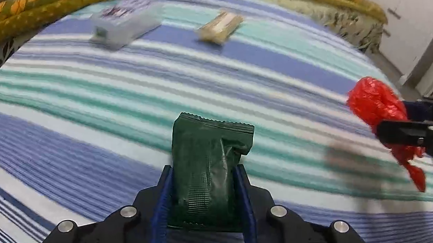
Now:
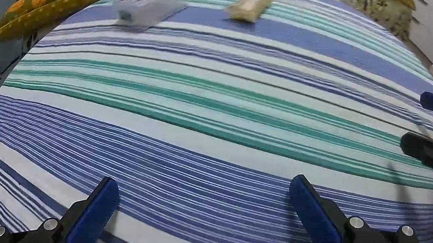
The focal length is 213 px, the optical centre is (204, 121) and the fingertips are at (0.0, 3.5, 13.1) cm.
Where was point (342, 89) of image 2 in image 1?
[308, 111]
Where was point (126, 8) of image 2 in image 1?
[102, 25]
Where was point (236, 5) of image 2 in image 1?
[208, 26]
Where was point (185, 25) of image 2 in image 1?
[158, 45]
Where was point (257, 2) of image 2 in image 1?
[228, 24]
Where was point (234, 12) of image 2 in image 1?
[205, 33]
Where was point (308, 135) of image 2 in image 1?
[272, 156]
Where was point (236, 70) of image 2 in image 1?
[207, 93]
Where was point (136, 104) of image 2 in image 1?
[113, 124]
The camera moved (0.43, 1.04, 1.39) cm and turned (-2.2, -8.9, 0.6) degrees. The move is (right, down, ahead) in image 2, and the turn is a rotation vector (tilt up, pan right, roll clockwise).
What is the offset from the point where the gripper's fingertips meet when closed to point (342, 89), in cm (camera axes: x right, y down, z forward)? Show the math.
Same point in image 1: (308, 111)
Lens distortion: too large to triangulate
Depth ≈ 16.8 cm
Right of the camera ≈ 13.0 cm
Down from the camera ≈ -2.9 cm
Offset = (right, down, depth) - fingertips = (13.0, -2.9, 16.8) - (0.0, 3.5, 13.1) = (13.0, -6.4, 3.7) cm
Between the fingers? no
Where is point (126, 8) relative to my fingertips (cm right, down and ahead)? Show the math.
Same point in image 1: (102, 25)
Lens distortion: too large to triangulate
Depth ≈ 21.1 cm
Right of the camera ≈ -9.1 cm
Down from the camera ≈ -13.2 cm
Offset = (right, down, depth) - fingertips = (-9.1, -13.2, 21.1) - (0.0, 3.5, 13.1) = (-9.1, -16.7, 8.0) cm
Between the fingers? no
